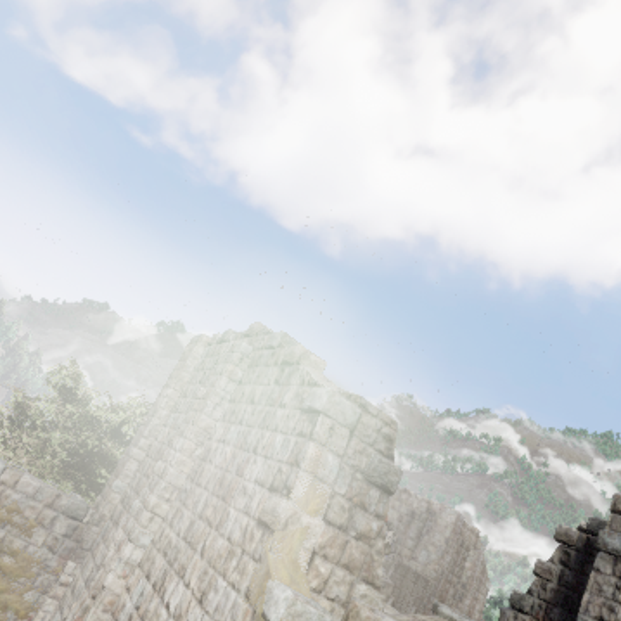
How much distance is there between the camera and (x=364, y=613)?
5452mm

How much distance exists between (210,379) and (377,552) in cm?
649

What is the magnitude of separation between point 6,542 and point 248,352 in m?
8.76

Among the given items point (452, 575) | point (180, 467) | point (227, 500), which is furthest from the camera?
point (452, 575)

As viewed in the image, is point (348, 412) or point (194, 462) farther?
point (194, 462)

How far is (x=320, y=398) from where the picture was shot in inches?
374

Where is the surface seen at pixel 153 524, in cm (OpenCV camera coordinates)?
(-341, 469, 1261)

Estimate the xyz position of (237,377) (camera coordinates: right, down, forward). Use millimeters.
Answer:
(-1760, 1679, 13802)

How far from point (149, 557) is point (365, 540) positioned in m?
5.06

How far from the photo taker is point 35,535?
53.2ft

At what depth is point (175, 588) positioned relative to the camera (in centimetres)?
1016

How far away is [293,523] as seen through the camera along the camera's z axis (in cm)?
845

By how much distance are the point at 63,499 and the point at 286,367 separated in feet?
30.1

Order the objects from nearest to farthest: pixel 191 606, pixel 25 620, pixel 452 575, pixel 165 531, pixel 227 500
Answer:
pixel 191 606 < pixel 227 500 < pixel 165 531 < pixel 25 620 < pixel 452 575

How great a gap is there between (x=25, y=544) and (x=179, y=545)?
7534 millimetres

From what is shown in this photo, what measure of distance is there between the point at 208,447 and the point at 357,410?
187 inches

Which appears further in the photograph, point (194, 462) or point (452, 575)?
point (452, 575)

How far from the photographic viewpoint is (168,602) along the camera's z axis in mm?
10079

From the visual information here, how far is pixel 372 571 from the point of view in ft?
31.6

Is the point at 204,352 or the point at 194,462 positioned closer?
the point at 194,462

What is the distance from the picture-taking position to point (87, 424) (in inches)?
980

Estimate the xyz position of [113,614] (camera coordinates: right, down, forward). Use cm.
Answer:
(-398, 619, 1190)

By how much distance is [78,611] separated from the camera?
1216 centimetres
